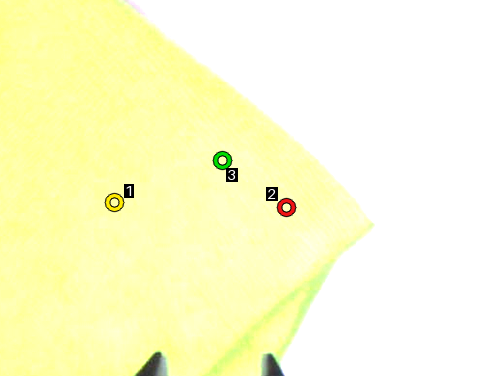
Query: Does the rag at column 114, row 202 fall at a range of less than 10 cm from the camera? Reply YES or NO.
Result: NO
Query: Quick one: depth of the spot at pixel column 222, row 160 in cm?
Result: The spot at pixel column 222, row 160 is at a depth of 15.3 cm.
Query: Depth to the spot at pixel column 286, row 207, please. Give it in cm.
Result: The depth of the spot at pixel column 286, row 207 is 15.6 cm.
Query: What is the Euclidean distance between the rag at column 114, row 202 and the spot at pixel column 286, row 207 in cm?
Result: The Euclidean distance from the rag at column 114, row 202 to the spot at pixel column 286, row 207 measures 6.0 cm.
